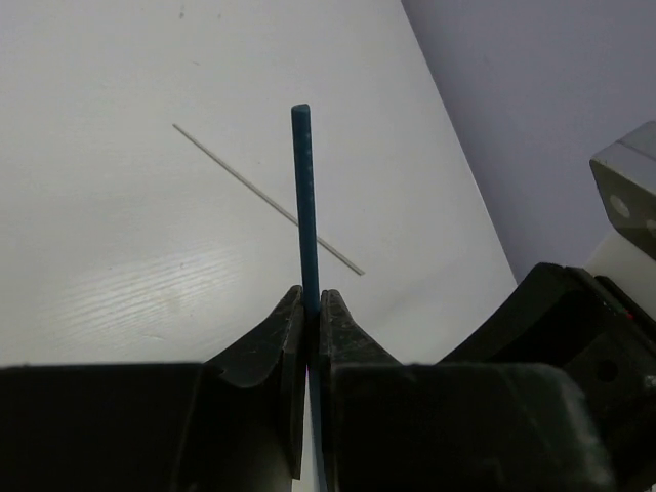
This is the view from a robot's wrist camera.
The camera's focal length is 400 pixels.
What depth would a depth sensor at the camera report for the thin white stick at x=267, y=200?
roughly 0.377 m
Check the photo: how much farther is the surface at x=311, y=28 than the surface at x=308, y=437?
roughly 0.173 m
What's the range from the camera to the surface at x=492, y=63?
roughly 0.673 m
